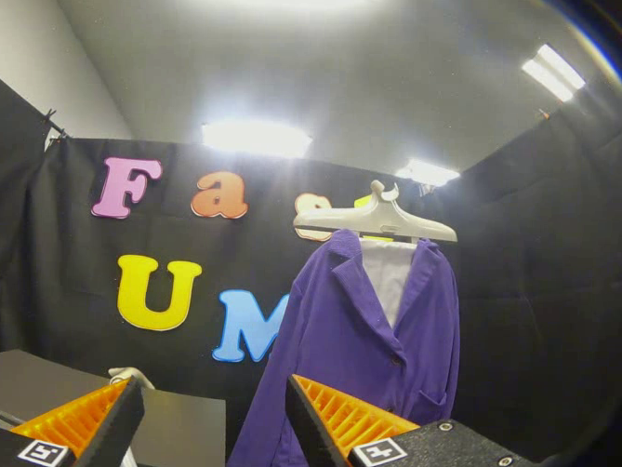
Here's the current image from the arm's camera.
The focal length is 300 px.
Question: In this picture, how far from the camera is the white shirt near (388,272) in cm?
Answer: approximately 58.8 centimetres

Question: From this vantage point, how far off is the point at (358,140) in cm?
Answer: approximately 318.8 centimetres

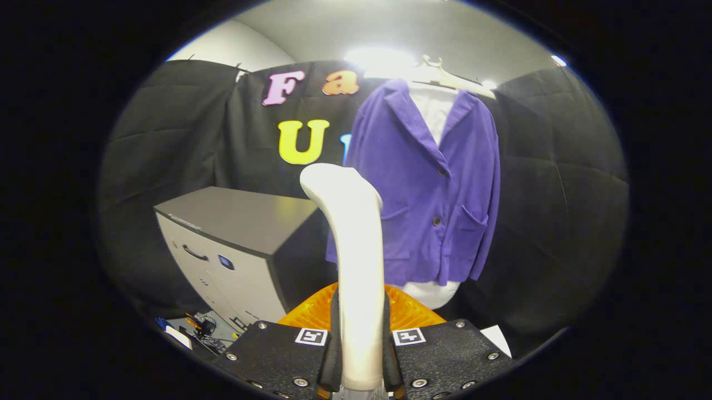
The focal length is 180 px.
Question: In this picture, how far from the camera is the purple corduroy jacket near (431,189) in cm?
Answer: approximately 40.1 centimetres

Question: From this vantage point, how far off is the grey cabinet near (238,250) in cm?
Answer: approximately 26.5 centimetres

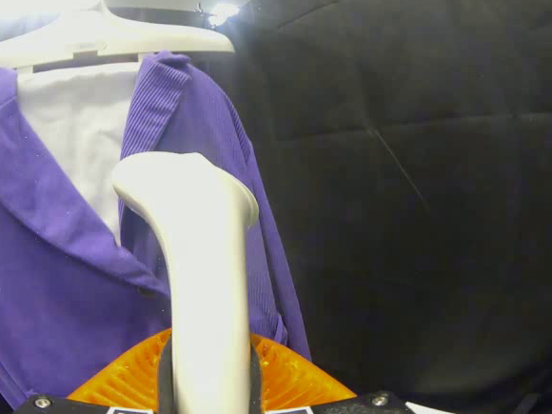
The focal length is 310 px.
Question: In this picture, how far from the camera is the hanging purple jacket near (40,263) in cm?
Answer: approximately 22.2 centimetres

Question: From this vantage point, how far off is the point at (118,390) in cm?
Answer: approximately 7.5 centimetres

